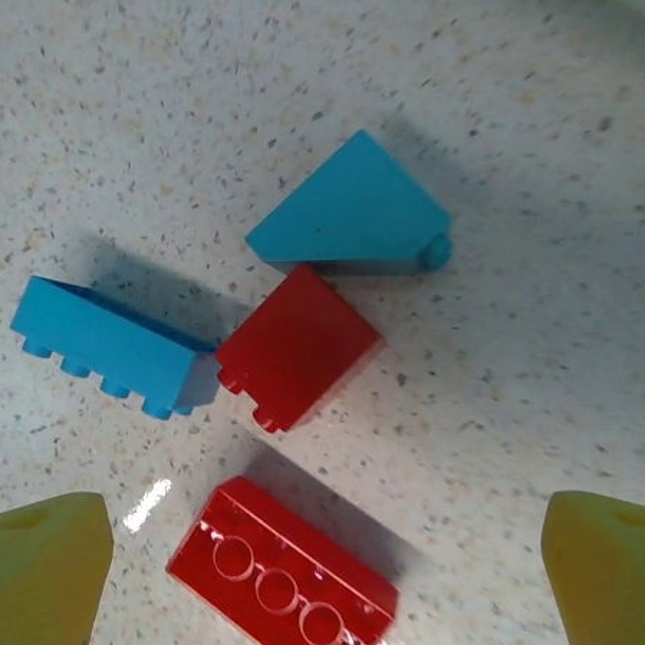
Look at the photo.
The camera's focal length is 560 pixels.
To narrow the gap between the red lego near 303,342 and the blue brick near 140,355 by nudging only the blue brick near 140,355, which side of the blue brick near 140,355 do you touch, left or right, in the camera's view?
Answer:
left
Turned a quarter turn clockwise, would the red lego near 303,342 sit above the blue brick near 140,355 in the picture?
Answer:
no
